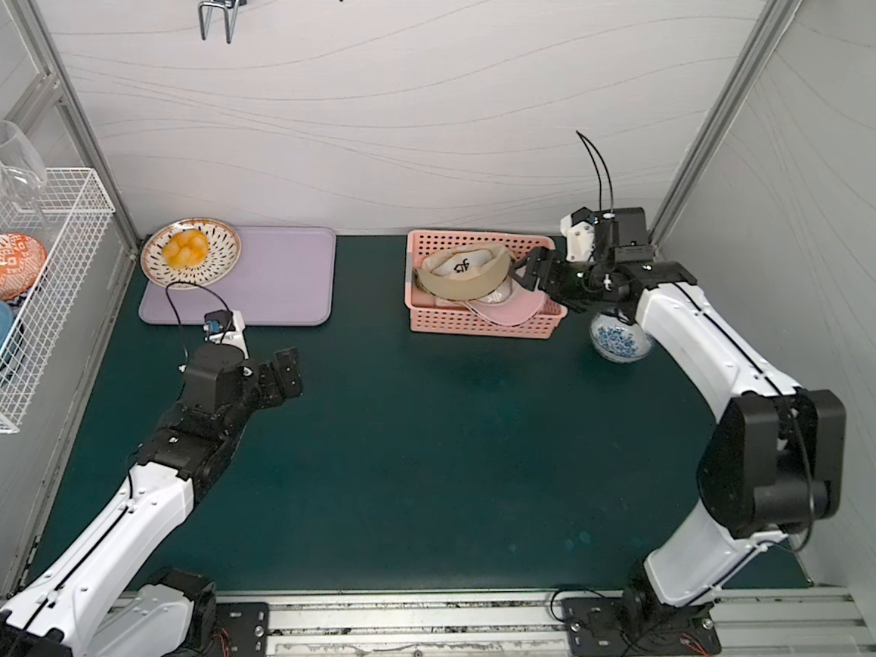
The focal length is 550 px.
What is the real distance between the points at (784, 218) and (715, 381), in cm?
53.4
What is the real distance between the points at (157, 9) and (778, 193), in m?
1.052
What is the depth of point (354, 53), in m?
0.946
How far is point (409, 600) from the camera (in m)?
0.783
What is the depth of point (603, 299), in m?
0.698
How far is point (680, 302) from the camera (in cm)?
60.4
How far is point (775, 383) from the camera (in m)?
0.497
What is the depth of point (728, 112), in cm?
100.7
